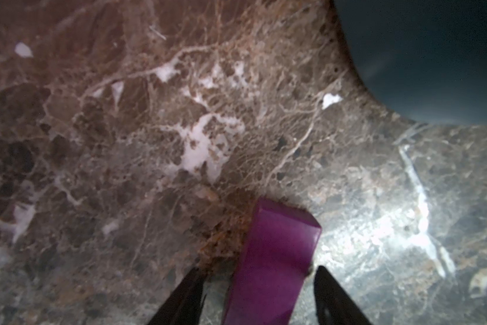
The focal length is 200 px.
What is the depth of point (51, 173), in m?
0.092
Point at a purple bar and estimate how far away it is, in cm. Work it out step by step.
Pixel: (271, 272)
Edges: (237, 266), (301, 286)
Apparent span = √((301 - 237)² + (286 - 266)²) = 67 px
Actual span ≈ 2.9 cm
Depth = focal length × actual span / apparent span = 200 × 2.9 / 67 = 8.7 cm
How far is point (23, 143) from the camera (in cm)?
9.0
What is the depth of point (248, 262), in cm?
8.4
